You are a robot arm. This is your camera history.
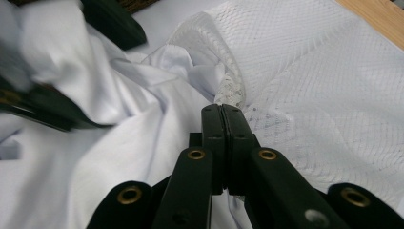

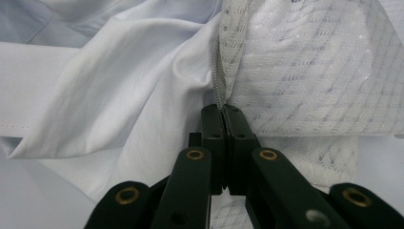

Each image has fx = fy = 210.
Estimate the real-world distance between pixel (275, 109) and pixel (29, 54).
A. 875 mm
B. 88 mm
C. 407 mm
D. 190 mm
D.
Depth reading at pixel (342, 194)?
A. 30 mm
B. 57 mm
B.
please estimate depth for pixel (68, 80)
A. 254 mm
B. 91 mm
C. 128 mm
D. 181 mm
C.
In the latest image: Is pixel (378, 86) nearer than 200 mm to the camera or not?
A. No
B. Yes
B.
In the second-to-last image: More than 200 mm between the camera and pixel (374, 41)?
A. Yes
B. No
A.
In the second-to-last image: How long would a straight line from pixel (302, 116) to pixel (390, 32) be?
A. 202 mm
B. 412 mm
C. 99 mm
A.
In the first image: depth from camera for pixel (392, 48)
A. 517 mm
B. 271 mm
B.
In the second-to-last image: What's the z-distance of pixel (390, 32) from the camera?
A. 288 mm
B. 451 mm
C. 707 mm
A.
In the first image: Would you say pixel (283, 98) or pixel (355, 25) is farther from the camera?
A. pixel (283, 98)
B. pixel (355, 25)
B.
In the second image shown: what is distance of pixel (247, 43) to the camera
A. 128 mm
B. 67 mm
A.
